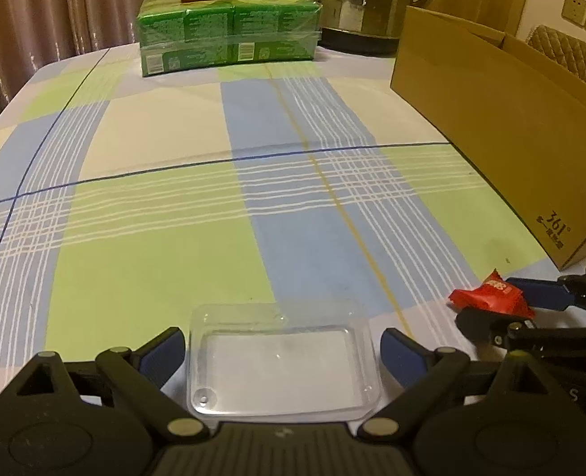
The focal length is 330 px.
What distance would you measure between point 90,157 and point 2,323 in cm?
18.2

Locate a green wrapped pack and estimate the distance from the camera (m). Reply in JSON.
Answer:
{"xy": [227, 33], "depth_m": 0.397}

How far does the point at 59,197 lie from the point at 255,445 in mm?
281

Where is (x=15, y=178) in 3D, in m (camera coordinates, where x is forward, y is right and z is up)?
(0.253, -0.287, 0.066)

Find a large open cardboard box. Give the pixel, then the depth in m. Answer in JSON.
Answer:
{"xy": [514, 145], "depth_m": 0.256}

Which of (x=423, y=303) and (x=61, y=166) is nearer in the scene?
(x=423, y=303)

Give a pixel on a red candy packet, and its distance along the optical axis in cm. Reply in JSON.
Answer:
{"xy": [491, 297], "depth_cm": 17.8}

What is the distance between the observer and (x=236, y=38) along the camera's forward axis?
1.333ft

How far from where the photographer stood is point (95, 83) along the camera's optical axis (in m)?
0.40

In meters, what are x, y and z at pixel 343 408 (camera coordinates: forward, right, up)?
(0.153, 0.026, -0.087)

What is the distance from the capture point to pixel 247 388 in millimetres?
157

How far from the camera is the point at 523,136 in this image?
242 millimetres

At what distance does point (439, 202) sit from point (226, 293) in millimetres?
197

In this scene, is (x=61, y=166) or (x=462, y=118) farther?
(x=462, y=118)

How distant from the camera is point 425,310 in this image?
0.20 metres

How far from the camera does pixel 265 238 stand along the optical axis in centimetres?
22.7

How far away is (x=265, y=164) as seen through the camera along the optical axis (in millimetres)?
283

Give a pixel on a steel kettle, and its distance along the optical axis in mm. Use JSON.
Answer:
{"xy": [361, 6], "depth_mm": 477}

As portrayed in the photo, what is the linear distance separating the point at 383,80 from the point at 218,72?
24.3cm

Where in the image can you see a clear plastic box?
(282,368)

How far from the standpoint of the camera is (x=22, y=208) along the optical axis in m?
0.23

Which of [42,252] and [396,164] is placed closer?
[42,252]
